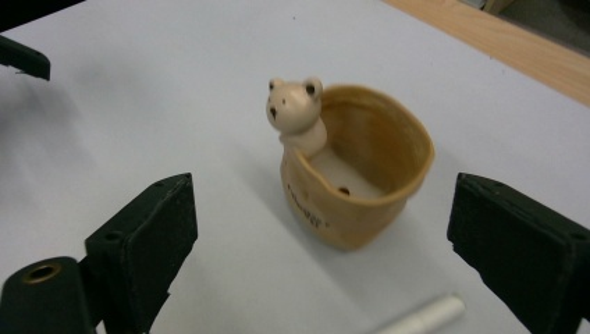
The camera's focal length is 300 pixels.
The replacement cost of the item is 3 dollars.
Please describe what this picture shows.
A small tan pot decorated with a bear figure stands on a white surface between two dark gripper fingers, with a white cylindrical object partly visible nearby.
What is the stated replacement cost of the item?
3 dollars
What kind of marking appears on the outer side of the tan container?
Small dark lettering
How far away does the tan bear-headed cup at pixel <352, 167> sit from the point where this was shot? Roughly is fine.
229 mm
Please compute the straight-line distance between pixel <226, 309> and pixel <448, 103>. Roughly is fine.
241 mm
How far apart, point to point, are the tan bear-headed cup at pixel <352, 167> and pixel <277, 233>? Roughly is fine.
74 mm
